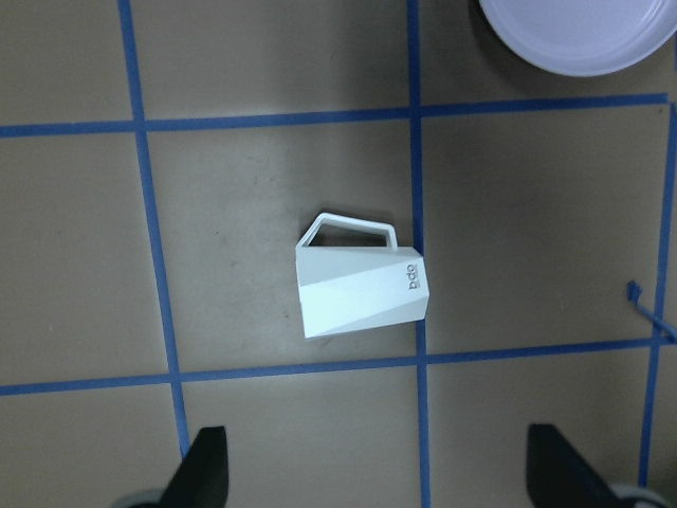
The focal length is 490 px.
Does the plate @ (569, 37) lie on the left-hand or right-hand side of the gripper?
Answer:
Horizontally, the plate @ (569, 37) is offset from the gripper to the right.
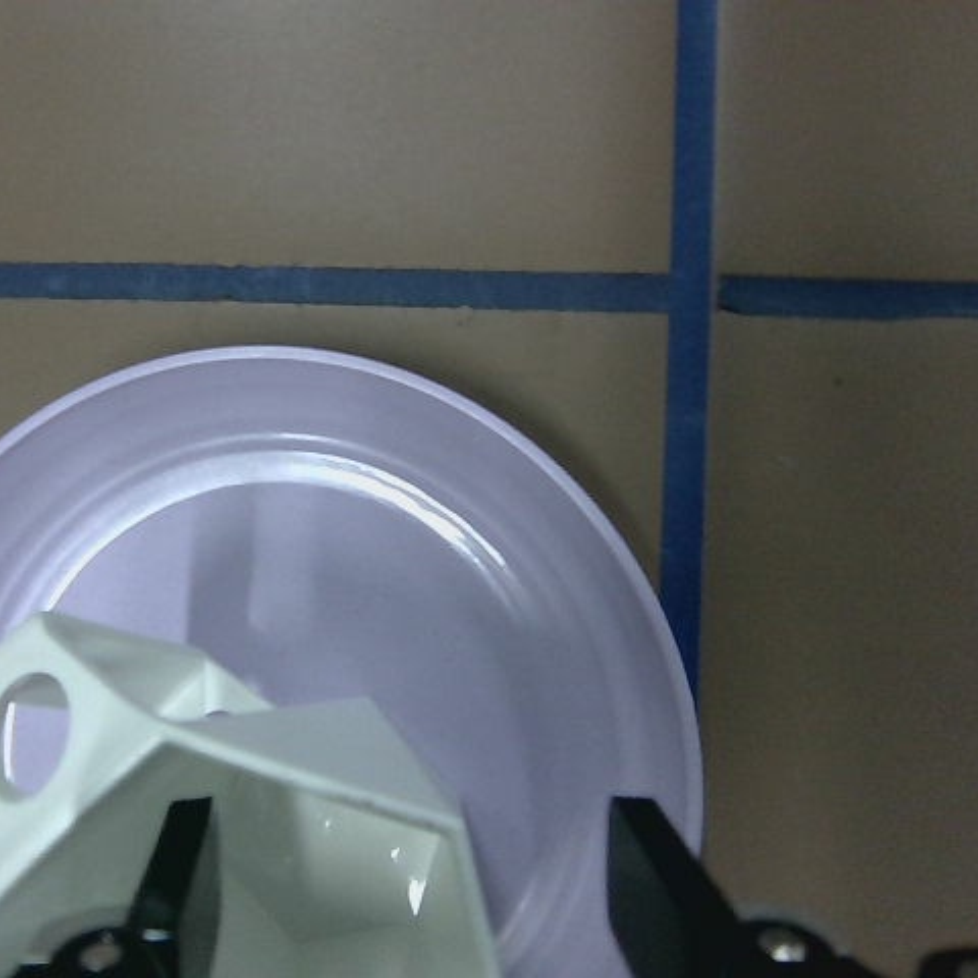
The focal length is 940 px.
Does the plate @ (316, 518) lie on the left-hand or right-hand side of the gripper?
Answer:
Horizontally, the plate @ (316, 518) is offset from the gripper to the left.
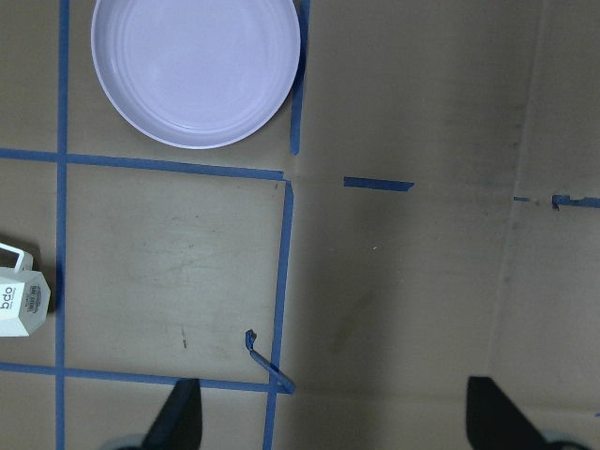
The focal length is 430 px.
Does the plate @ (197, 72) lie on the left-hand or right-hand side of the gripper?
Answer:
Horizontally, the plate @ (197, 72) is offset from the gripper to the left.
